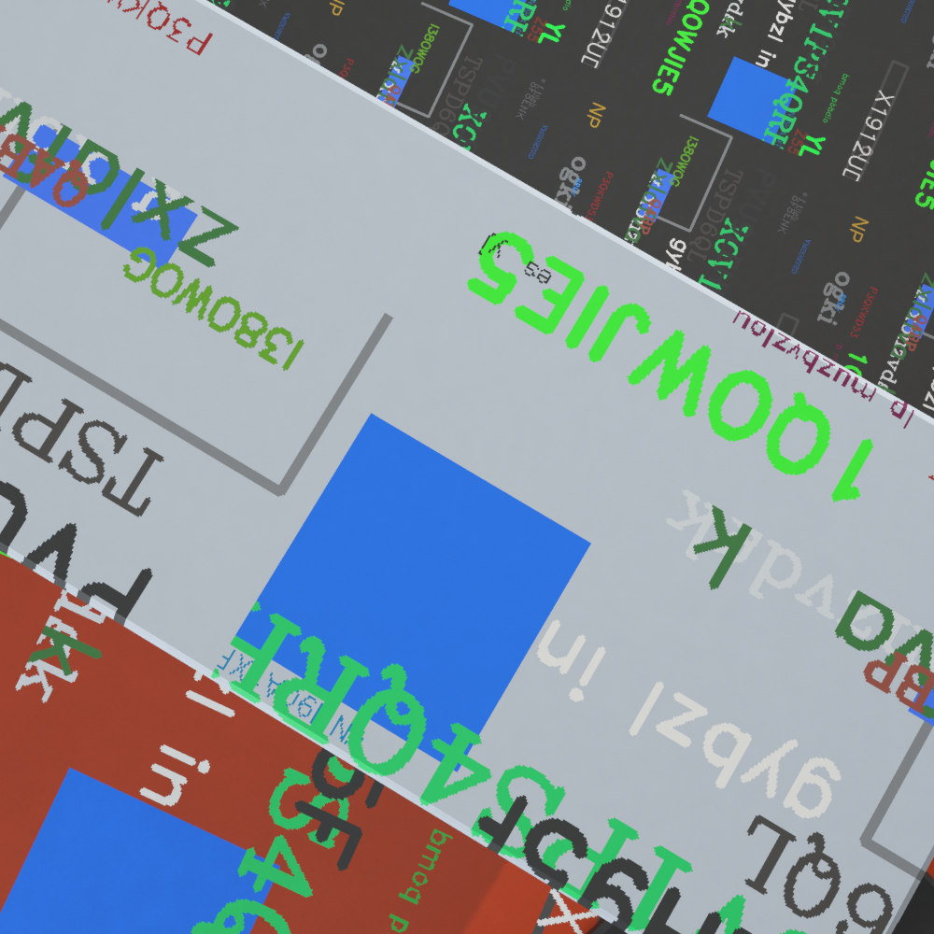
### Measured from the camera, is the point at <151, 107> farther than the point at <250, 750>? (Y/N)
N

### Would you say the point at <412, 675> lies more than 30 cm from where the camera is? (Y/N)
N

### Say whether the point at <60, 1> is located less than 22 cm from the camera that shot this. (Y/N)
Y

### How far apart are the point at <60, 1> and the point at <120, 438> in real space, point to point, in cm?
4.4 cm

